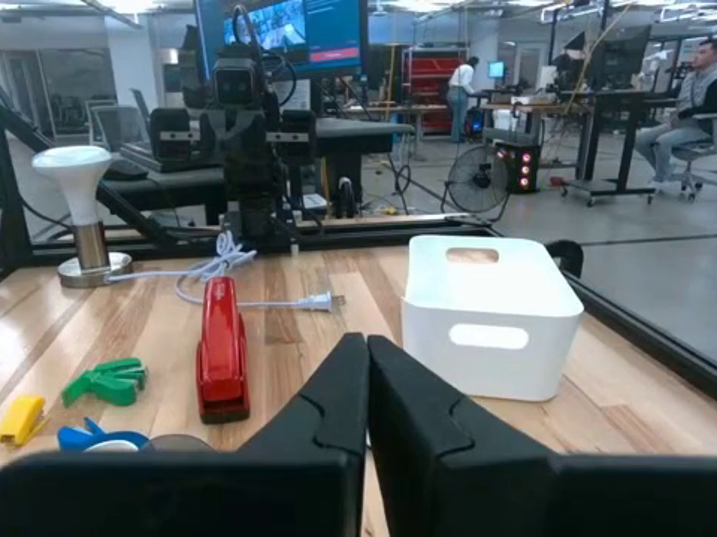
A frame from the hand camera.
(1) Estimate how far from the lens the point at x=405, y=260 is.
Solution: The point at x=405, y=260 lies at roughly 72 centimeters from the camera.
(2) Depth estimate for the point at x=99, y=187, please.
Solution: The estimated depth of the point at x=99, y=187 from the camera is 66 centimeters.
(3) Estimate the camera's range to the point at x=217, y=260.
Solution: In this image, the depth of the point at x=217, y=260 is roughly 63 centimeters.
